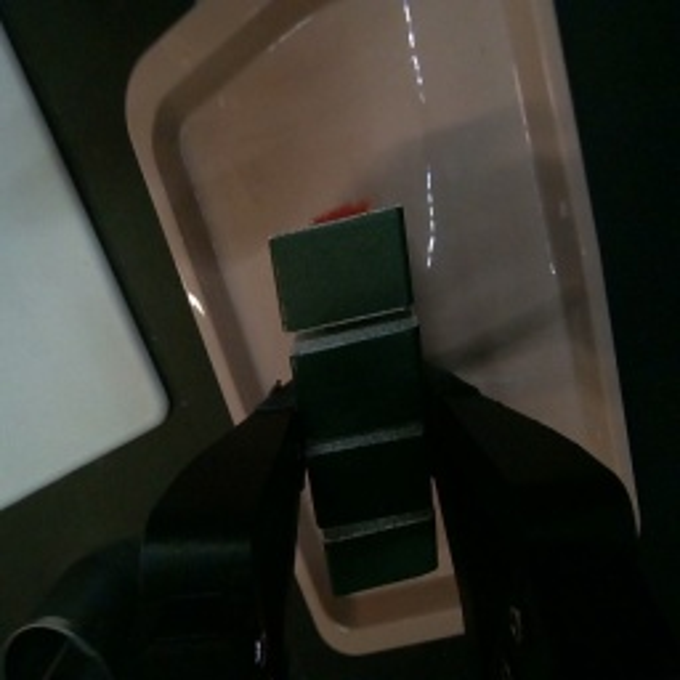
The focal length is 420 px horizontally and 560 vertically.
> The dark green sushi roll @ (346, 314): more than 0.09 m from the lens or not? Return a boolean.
True
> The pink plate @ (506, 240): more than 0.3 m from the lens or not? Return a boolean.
False
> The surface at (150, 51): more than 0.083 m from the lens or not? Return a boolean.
True
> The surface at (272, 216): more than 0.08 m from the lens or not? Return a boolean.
True
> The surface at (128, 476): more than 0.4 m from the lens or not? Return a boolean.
False
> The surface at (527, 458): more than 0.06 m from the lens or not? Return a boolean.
True
